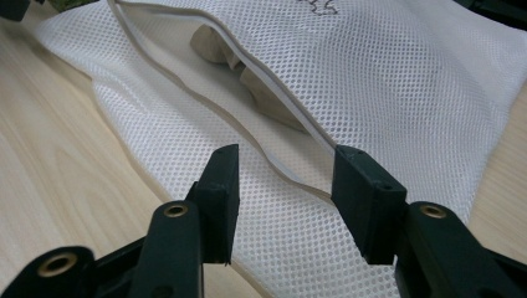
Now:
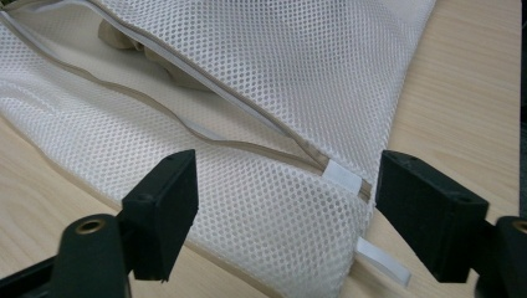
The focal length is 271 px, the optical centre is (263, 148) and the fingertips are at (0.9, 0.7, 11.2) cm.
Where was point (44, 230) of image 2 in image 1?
[117, 229]
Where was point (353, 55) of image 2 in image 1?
[443, 128]
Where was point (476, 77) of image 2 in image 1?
out of view
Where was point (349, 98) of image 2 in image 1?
[434, 173]
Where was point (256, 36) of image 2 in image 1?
[361, 92]
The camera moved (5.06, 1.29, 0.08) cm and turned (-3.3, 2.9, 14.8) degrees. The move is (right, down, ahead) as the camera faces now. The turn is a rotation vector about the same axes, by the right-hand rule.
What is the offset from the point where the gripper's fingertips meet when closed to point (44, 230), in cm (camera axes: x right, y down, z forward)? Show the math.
Same point in image 1: (117, 229)
Lens distortion: small
Corrected for the turn = (117, 229) rotated by (3.3, -2.9, -14.8) degrees = (126, 251)
Parallax in x = 126 - 44 = 82 px
Pixels from centre = 126 - 263 = -137 px
Depth = (focal length * move right - pixels from centre * move ahead) / parallax = (271 * 5.06 - (-137) * 0.08) / 82 = (1371.26 - (-10.96)) / 82 = 1382.22 / 82 = 16.9 cm
Right of the camera = (x - centre x) * depth / focal length = (44 - 263) * 16.9 / 271 = -13.7 cm
Down from the camera = (y - centre y) * depth / focal length = (230 - 148) * 16.9 / 271 = 5.1 cm
Offset = (right, down, depth) - fingertips = (-13.7, 5.1, 16.9) - (0.9, 0.7, 11.2) = (-14.6, 4.4, 5.7) cm
Between the fingers? no
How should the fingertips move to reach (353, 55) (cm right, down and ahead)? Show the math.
Same point in image 1: (443, 128)
Lens distortion: small
Corrected for the turn = (443, 128) rotated by (3.3, -2.9, -14.8) degrees = (413, 70)
Parallax in x = 413 - 353 = 60 px
Pixels from centre = 413 - 263 = 150 px
Depth = (focal length * move right - pixels from centre * move ahead) / parallax = (271 * 5.06 - 150 * 0.08) / 60 = (1371.26 - 12) / 60 = 1359.26 / 60 = 22.7 cm
Right of the camera = (x - centre x) * depth / focal length = (353 - 263) * 22.7 / 271 = 7.5 cm
Down from the camera = (y - centre y) * depth / focal length = (55 - 148) * 22.7 / 271 = -7.8 cm
Offset = (right, down, depth) - fingertips = (7.5, -7.8, 22.7) - (0.9, 0.7, 11.2) = (6.6, -8.5, 11.5) cm
Between the fingers? no
